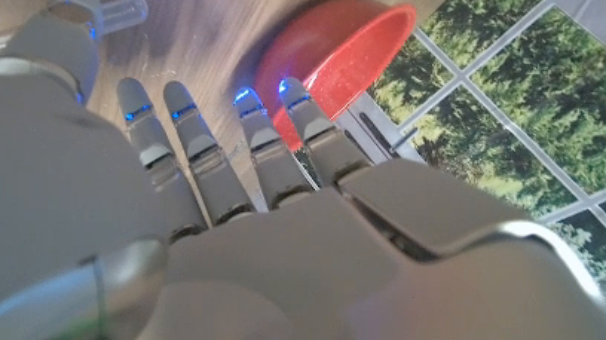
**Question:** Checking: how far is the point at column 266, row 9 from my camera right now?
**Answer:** Around 22.2cm.

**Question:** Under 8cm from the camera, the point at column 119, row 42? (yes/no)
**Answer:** No.

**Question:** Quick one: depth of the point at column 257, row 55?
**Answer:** Around 26.7cm.

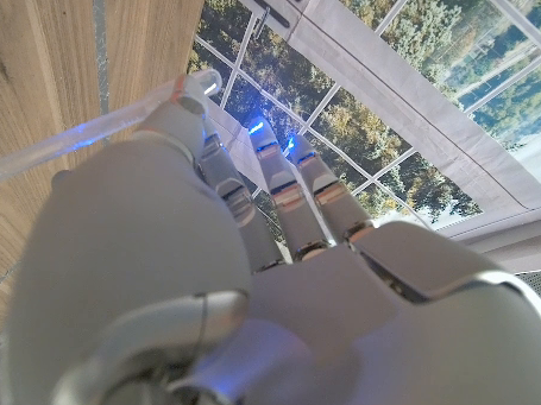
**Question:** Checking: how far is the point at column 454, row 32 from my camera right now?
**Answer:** Around 40.1cm.

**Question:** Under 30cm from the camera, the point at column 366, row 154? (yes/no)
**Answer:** No.

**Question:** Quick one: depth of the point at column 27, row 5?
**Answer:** Around 23.6cm.

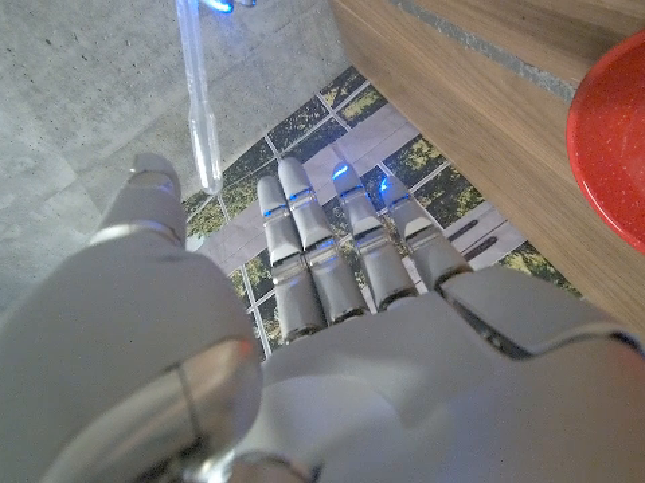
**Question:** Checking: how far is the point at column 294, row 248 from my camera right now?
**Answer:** Around 13.0cm.

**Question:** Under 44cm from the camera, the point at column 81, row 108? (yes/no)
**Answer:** No.

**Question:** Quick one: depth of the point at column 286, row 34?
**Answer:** Around 81.4cm.

